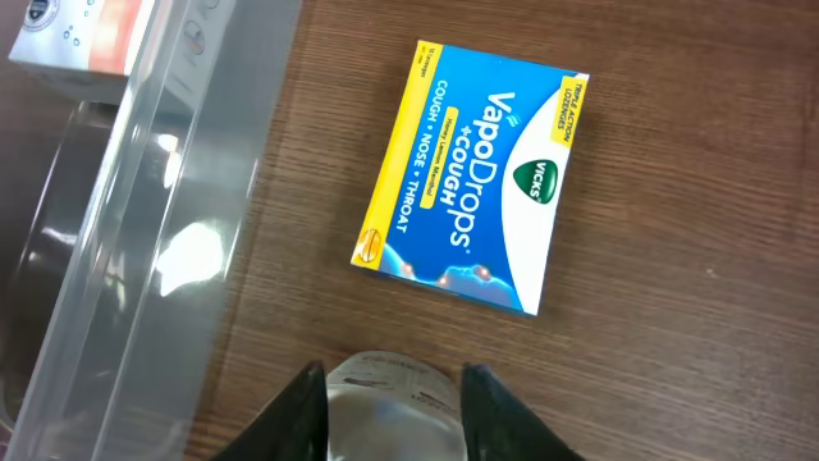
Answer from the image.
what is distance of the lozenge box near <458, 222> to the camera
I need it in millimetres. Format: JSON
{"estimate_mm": 175}
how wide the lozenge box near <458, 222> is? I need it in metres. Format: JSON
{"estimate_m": 0.076}
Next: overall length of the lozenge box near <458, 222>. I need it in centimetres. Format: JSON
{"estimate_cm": 10.8}
